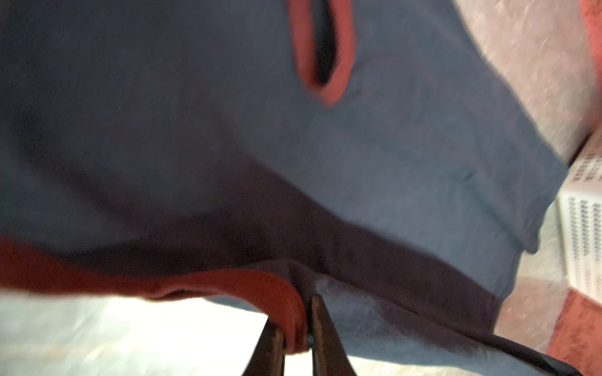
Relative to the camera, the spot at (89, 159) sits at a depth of 10.5 centimeters.
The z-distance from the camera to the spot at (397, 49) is 17.7 centimeters.
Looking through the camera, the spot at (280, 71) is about 14.0 centimeters away.
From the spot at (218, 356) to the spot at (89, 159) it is 14.2 centimeters.
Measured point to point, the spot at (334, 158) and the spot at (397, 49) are 10.5 centimeters apart.
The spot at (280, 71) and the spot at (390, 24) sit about 10.5 centimeters from each other.
